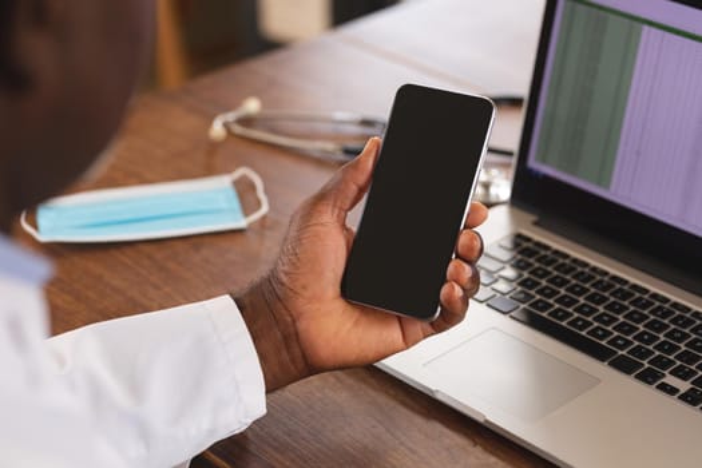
- Which is the closer of the two, the stethoscope located at (337,149) or the laptop key located at (564,334)?
- the laptop key
- Which has the larger depth value, the laptop trackpad located at (508,376) or the mask ear loop located at (257,193)?
- It's the mask ear loop.
- Please determine whether point (585,385) is closer to the camera than the blue face mask located at (147,210). Return a boolean.
- True
- Camera distance of point (11,332)?
- Roughly 0.96m from the viewpoint.
- The smartphone located at (419,199) is how far from the camera?
- It's about 1.18m away.
- Point (234,125): less than 3m from camera? Return a boolean.
- True
- the depth at point (476,330)?
- 1.22m.
- How far is the laptop key located at (564,334) located from the smartphone located at (419,199)?
- That's roughly 0.15m.
